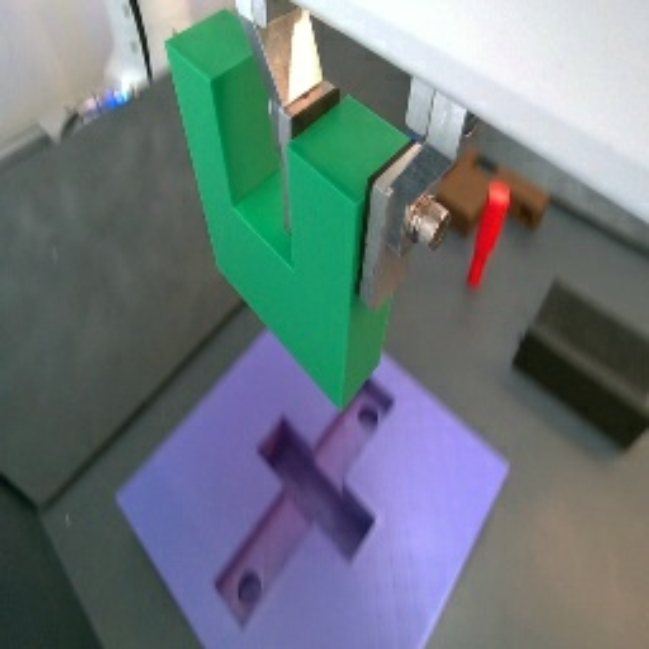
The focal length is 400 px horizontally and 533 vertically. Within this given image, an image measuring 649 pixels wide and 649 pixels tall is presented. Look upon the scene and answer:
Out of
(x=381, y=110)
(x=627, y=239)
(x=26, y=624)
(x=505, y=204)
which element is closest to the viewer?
(x=26, y=624)

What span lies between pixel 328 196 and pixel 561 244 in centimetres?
50.8

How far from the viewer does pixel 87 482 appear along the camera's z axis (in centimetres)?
38.3

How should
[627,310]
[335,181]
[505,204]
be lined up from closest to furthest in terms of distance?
1. [335,181]
2. [505,204]
3. [627,310]

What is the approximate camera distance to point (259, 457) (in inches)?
13.14

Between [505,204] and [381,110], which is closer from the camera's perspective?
[505,204]

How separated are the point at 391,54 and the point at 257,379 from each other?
12.07 inches

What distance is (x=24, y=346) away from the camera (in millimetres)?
358

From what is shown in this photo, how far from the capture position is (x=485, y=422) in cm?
40.3

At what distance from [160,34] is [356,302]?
523mm

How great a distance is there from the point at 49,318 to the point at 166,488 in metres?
0.171

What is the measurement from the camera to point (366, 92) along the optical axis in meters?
0.583

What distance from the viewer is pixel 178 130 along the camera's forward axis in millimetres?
433

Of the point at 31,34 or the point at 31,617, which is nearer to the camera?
the point at 31,617

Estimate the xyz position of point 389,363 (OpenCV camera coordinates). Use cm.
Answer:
(6.8, 2.6, 37.4)

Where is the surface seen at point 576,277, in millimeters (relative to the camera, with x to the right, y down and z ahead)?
(325, -47, 491)

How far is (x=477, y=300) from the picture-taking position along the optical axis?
0.478 meters

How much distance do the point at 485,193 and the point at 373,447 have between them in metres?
0.332

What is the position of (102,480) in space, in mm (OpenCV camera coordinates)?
(-208, 112, 383)

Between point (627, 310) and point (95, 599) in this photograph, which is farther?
point (627, 310)

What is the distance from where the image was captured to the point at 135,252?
0.411 m

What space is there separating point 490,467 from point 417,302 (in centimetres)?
19.1

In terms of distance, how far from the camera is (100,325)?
1.290 feet
